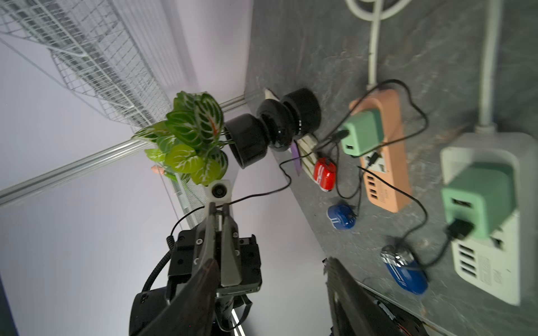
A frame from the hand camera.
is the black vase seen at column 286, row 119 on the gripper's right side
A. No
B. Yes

B

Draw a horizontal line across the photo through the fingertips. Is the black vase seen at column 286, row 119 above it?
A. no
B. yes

B

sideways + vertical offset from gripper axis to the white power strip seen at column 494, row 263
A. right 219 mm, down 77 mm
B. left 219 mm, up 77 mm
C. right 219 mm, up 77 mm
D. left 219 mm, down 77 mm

A

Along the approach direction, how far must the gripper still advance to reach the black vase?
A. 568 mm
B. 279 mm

B

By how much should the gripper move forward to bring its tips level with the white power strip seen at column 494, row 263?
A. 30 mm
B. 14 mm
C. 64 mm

C

